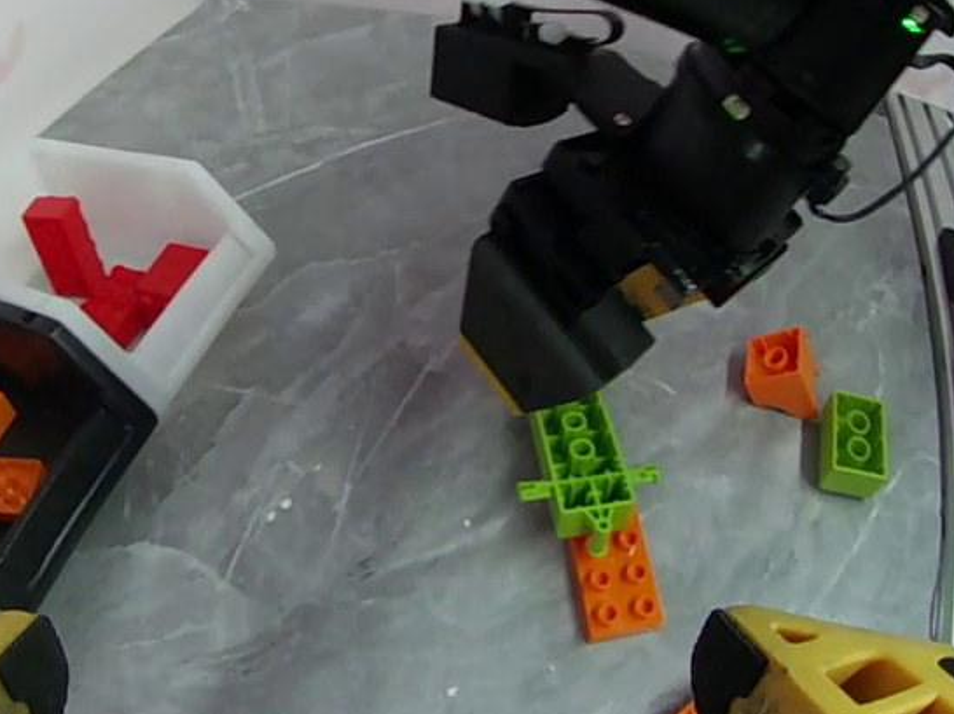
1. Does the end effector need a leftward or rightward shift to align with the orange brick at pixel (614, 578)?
right
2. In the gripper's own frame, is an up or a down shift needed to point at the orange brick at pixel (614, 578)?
down
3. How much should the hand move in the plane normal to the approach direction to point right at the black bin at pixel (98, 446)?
left: 0.130 metres, down: 0.114 metres
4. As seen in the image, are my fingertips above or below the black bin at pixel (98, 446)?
below
